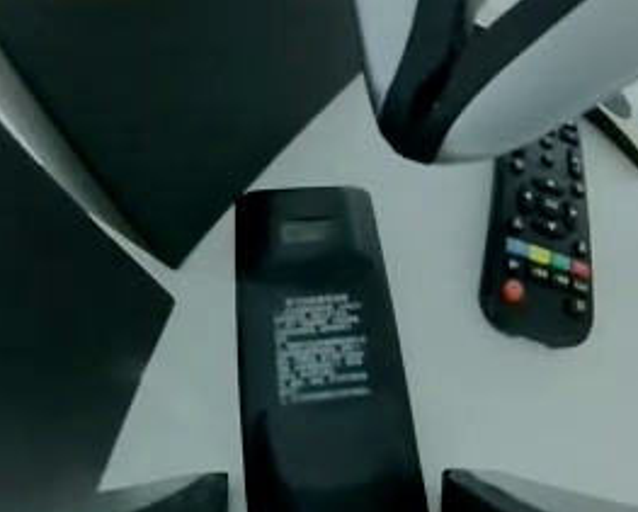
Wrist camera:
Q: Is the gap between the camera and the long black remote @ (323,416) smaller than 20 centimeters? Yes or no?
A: yes
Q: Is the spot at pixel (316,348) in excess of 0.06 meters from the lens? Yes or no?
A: yes
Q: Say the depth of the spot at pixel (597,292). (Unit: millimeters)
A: 130 millimeters
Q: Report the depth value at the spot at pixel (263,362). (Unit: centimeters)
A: 9.8 centimeters
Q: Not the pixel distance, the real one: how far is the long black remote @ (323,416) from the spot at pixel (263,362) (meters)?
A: 0.022 meters
